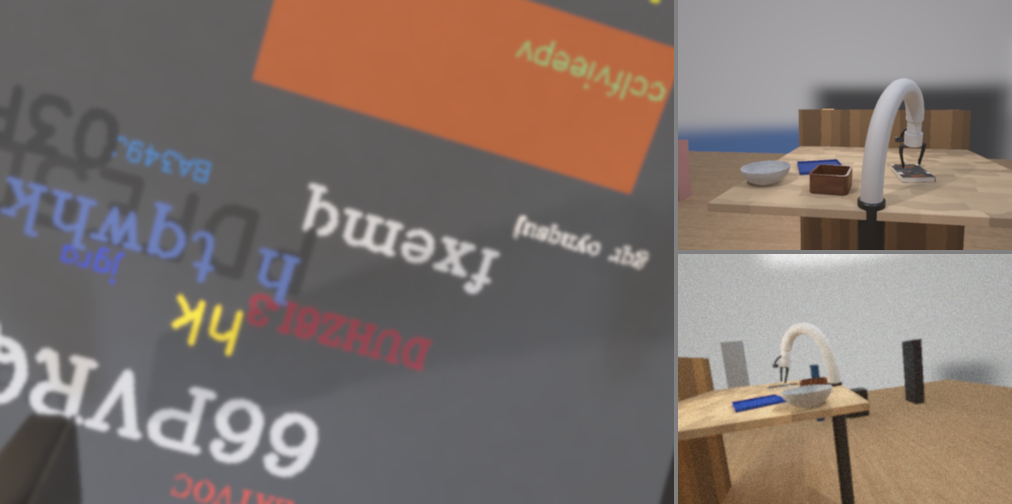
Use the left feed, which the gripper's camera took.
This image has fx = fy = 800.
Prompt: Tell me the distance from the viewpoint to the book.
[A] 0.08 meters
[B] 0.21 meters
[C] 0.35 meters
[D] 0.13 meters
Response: D

